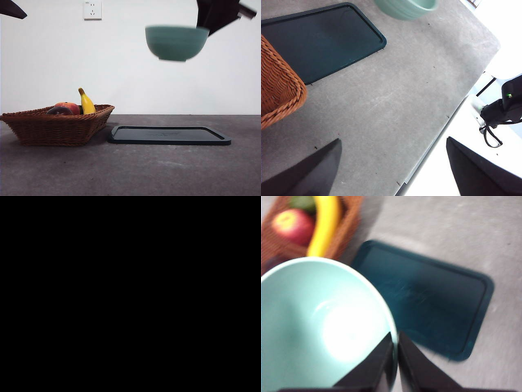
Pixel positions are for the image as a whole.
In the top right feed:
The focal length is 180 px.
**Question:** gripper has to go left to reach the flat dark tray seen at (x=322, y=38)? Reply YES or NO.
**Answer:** YES

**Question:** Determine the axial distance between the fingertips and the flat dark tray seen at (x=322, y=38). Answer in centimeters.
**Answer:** 33

